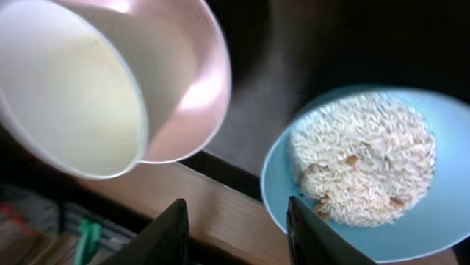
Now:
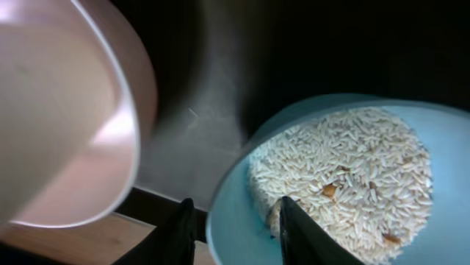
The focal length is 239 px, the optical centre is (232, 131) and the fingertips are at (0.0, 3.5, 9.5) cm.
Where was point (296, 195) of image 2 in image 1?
[325, 162]
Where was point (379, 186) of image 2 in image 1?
[392, 160]
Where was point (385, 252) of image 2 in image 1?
[391, 212]
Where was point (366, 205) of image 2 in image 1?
[380, 173]
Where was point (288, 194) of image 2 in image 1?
[318, 161]
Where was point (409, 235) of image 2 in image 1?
[412, 200]
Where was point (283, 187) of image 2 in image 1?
[315, 155]
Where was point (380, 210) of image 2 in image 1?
[391, 179]
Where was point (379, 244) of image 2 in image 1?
[387, 206]
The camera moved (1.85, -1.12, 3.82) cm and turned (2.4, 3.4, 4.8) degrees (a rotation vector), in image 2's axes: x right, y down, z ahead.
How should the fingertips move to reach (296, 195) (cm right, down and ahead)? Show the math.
Match in image 1: (325, 162)
Lens distortion: small
Without the rotation = (325, 162) rotated by (-2.4, -3.4, -4.8) degrees = (312, 164)
Shift in y = 164 - 195 = -31 px
Pixels from centre = 164 - 131 = 33 px
Depth = (focal length · move down - pixels from centre · move ahead) / shift = (239 · (-1.12) - 33 · 3.82) / (-31) = (-267.68 - 126.06) / (-31) = -393.74 / (-31) = 12.7 cm
Right of the camera = (x - centre x) · depth / focal length = (296 - 232) · 12.7 / 239 = 3.4 cm
Down from the camera = (y - centre y) · depth / focal length = (195 - 131) · 12.7 / 239 = 3.4 cm
From the fingertips = (right, down, depth) - fingertips = (3.4, 3.4, 12.7) - (0.0, 3.5, 9.5) = (3.4, -0.1, 3.2) cm
Would the fingertips close on that exact spot? no
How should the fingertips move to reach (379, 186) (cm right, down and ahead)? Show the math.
Match in image 1: (392, 160)
Lens distortion: small
Without the rotation = (392, 160) rotated by (-2.4, -3.4, -4.8) degrees = (375, 156)
Shift in y = 156 - 186 = -30 px
Pixels from centre = 156 - 131 = 25 px
Depth = (focal length · move down - pixels from centre · move ahead) / shift = (239 · (-1.12) - 25 · 3.82) / (-30) = (-267.68 - 95.5) / (-30) = -363.18 / (-30) = 12.1 cm
Right of the camera = (x - centre x) · depth / focal length = (379 - 232) · 12.1 / 239 = 7.4 cm
Down from the camera = (y - centre y) · depth / focal length = (186 - 131) · 12.1 / 239 = 2.8 cm
From the fingertips = (right, down, depth) - fingertips = (7.4, 2.8, 12.1) - (0.0, 3.5, 9.5) = (7.4, -0.7, 2.6) cm
Would the fingertips close on that exact spot? no
